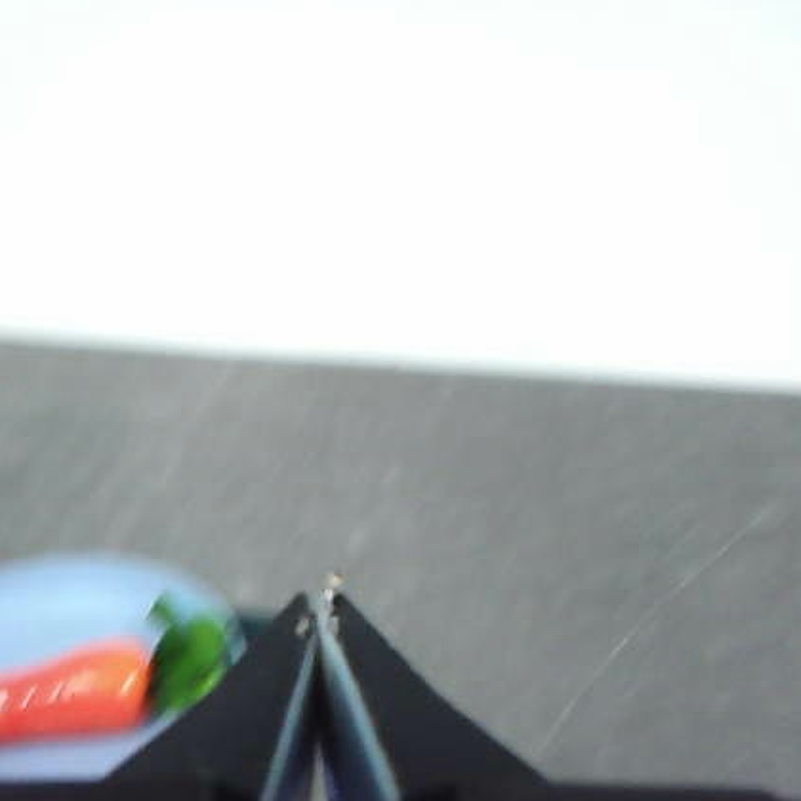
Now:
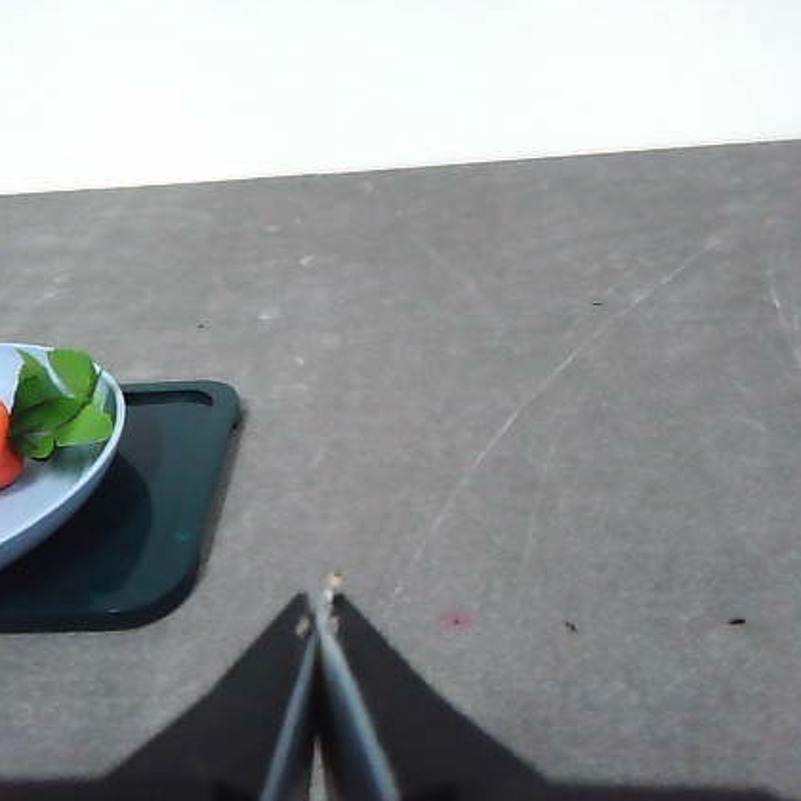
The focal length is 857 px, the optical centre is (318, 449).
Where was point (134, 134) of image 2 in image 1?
[245, 308]
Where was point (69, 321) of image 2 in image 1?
[182, 515]
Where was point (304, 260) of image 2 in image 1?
[389, 474]
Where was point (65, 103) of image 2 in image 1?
[189, 275]
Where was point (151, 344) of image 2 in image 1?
[254, 556]
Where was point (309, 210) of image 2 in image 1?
[397, 409]
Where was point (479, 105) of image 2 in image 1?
[560, 326]
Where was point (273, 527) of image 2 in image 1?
hidden
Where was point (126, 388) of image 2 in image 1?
[235, 614]
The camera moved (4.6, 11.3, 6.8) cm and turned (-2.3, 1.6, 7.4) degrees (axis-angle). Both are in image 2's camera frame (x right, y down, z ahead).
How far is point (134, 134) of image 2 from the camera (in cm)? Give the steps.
Same point in image 1: (245, 308)
Lens distortion: small
Without the rotation = (245, 308) rotated by (2.3, -1.6, -7.4) degrees = (200, 284)
Shift in y = 284 - 134 = 150 px
Pixels from centre = 284 - 449 = -165 px
Depth = (focal length × move down - pixels from centre × move ahead) / shift = (857 × 11.3 - (-165) × 6.8) / 150 = (9684.1 - (-1122)) / 150 = 10806.1 / 150 = 72.0 cm
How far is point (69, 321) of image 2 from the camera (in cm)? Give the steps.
Same point in image 1: (182, 515)
Lens distortion: small
Without the rotation = (182, 515) rotated by (2.3, -1.6, -7.4) degrees = (165, 499)
Shift in y = 499 - 321 = 178 px
Pixels from centre = 499 - 449 = 50 px
Depth = (focal length × move down - pixels from centre × move ahead) / shift = (857 × 11.3 - 50 × 6.8) / 178 = (9684.1 - 340) / 178 = 9344.1 / 178 = 52.5 cm
